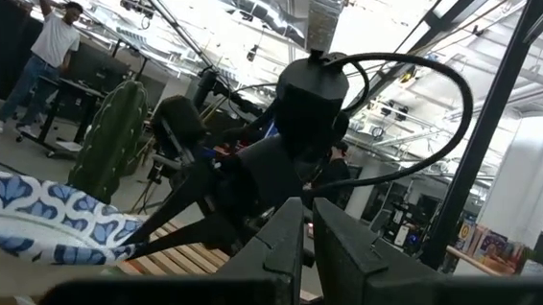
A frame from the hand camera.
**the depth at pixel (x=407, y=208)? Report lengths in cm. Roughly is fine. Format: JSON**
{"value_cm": 459}

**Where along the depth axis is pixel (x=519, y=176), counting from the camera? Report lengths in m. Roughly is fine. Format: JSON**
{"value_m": 3.24}

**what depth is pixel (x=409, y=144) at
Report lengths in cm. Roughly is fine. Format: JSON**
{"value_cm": 474}

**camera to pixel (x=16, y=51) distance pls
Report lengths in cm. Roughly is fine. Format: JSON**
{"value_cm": 458}

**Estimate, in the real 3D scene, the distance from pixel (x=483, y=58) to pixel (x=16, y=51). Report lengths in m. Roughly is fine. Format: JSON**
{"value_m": 6.17}

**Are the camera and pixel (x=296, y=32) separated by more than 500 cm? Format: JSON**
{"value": false}

